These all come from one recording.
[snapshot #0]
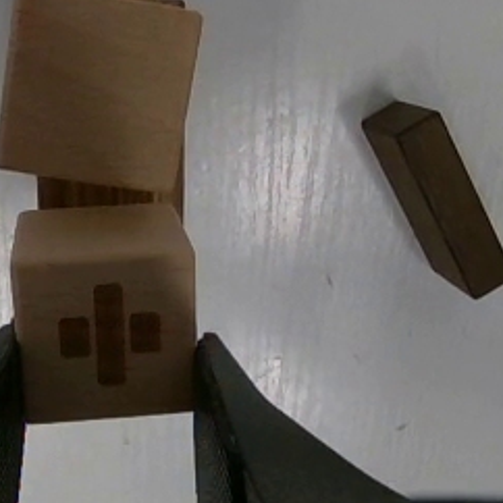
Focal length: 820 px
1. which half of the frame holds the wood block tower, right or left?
Left.
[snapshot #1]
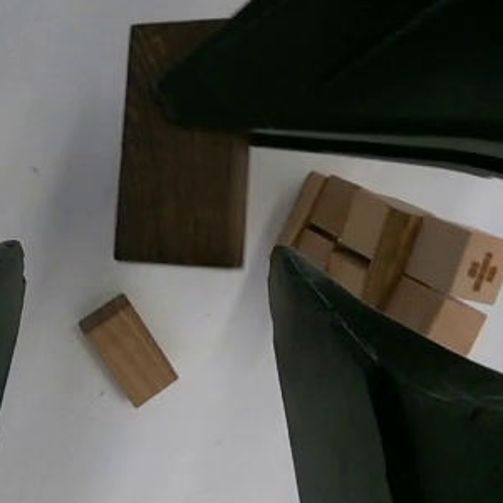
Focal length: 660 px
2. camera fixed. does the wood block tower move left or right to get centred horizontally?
Left.
